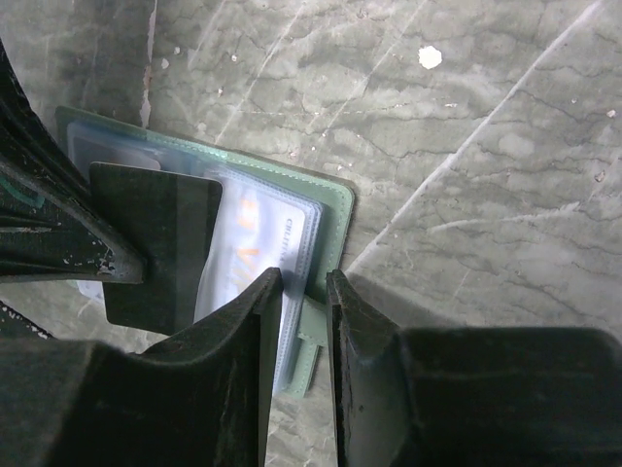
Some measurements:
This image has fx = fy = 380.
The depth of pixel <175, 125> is 171 mm.
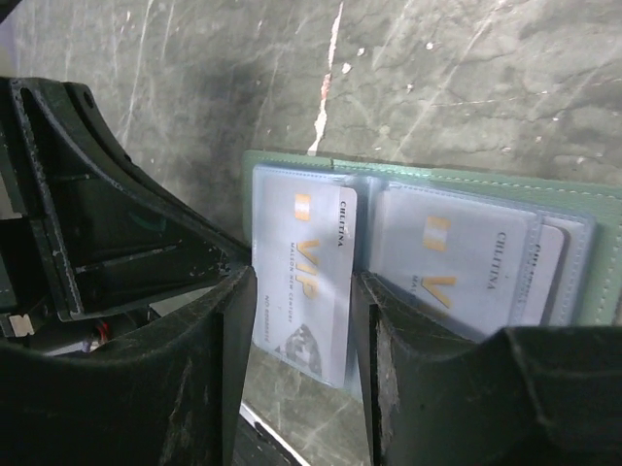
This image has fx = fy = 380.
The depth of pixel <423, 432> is 64 mm.
